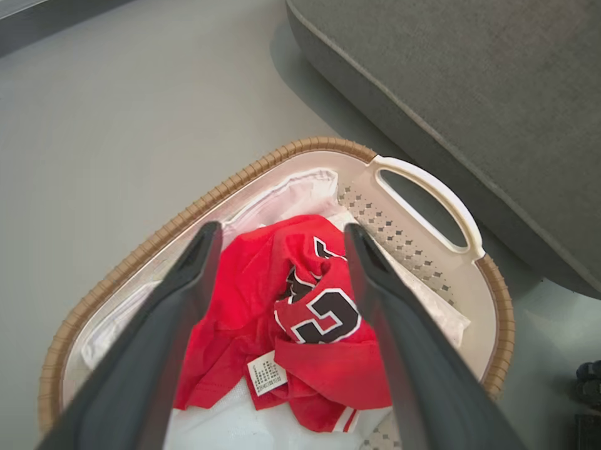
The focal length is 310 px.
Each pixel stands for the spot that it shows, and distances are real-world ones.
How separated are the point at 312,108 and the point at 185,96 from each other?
0.186 metres

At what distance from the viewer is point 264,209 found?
0.275m

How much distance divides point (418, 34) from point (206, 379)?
1.157 ft

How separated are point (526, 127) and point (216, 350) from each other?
32.3cm

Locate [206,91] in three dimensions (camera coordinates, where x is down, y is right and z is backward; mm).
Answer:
(-196, -135, -425)

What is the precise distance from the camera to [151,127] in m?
0.387

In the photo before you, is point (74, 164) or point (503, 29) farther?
point (74, 164)

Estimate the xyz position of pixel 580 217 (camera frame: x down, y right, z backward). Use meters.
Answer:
(-0.007, 0.252, -0.284)

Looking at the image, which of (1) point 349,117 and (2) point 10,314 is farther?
(1) point 349,117

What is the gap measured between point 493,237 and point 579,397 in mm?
224

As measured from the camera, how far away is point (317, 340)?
0.732 ft

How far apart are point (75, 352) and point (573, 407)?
1.812 feet

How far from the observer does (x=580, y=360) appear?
16.52 inches

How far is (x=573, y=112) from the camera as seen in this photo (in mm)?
237

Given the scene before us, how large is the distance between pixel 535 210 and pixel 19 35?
0.701 meters

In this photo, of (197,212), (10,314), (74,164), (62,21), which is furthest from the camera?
(62,21)

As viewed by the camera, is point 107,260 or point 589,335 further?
point 589,335

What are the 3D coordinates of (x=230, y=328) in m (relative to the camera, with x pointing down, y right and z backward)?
(0.088, -0.059, -0.258)

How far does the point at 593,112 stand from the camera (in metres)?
0.229

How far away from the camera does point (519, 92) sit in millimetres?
252

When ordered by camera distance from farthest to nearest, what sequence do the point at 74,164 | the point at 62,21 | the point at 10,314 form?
the point at 62,21
the point at 74,164
the point at 10,314

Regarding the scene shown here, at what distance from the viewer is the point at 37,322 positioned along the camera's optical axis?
0.287 m

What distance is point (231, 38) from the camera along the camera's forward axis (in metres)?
0.469
